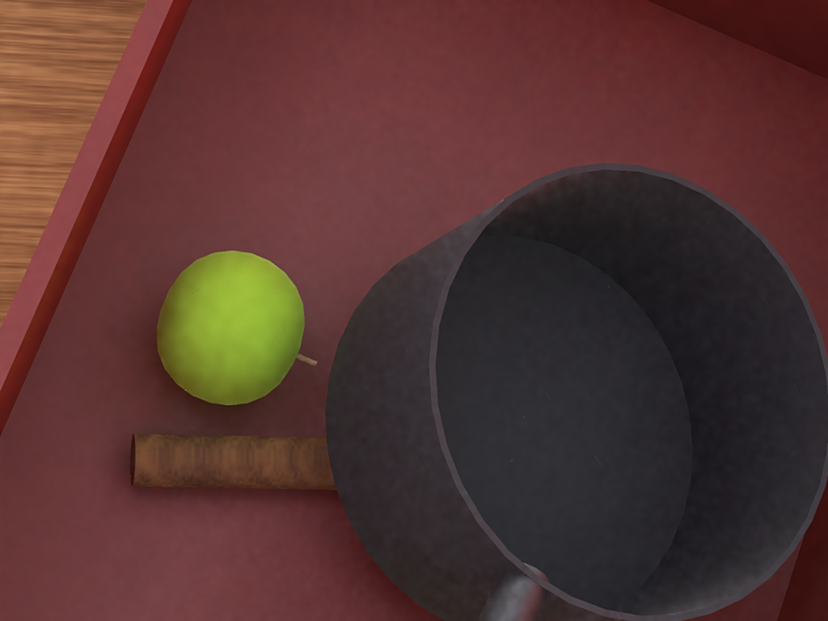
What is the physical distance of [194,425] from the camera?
120.5 centimetres

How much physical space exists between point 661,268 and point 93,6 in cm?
31.0

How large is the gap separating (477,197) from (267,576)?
22.0 centimetres

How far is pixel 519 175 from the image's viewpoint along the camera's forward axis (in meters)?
1.274

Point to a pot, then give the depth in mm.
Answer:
(583, 407), 1202 mm

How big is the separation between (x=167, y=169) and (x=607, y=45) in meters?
0.239

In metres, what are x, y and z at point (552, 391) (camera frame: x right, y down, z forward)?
(0.065, 0.038, 1.197)

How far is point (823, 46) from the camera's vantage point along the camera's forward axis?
1294 millimetres

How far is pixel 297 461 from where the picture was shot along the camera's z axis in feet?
3.885

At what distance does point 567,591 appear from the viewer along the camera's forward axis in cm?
117.8

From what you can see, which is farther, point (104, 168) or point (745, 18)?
point (745, 18)

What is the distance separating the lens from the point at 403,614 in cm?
120.1

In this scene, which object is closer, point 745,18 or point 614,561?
point 614,561

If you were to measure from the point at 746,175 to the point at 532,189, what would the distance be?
0.810ft

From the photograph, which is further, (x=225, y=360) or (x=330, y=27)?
(x=330, y=27)

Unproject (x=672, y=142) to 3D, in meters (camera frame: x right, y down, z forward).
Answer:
(0.132, -0.086, 1.296)

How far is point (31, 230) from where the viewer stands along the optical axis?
1.218 meters

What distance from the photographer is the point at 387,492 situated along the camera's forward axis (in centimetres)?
109.8
